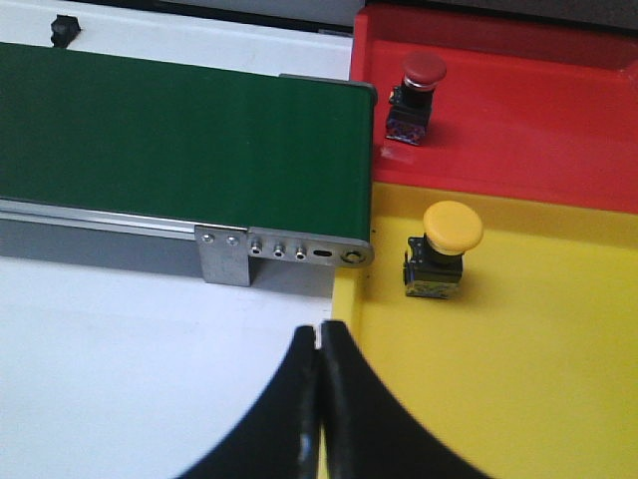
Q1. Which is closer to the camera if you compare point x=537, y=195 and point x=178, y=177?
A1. Point x=178, y=177.

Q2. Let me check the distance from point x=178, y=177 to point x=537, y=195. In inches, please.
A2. I'd say 10.7 inches.

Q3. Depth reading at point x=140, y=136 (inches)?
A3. It's about 13.5 inches away.

